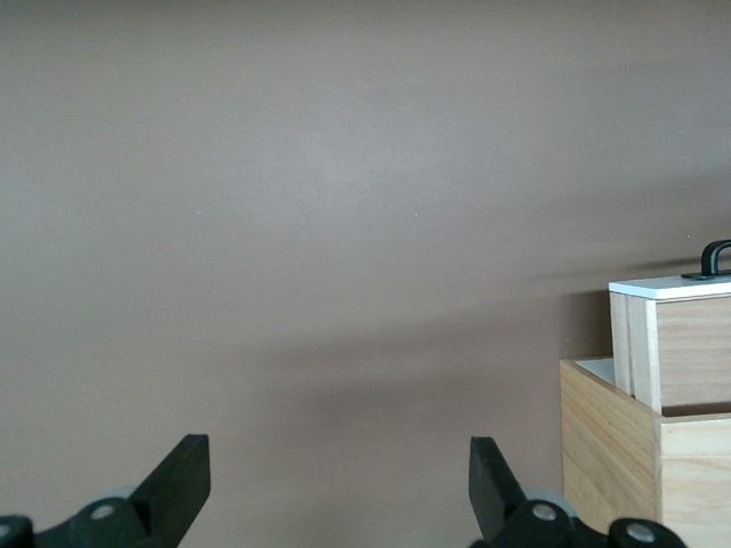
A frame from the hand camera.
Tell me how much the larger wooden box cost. The photo can't show what the box cost.
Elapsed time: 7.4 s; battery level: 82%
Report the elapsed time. 7.4 s
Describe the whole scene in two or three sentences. A plain greyish-beige surface fills most of the view, with soft shadows across it. On the right, a light wooden box with a white top and a black handle sits over a larger wooden box. Two black gripper fingers reach in from the bottom edge.
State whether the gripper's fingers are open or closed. Open
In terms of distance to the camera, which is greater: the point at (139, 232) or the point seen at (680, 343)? point at (139, 232)
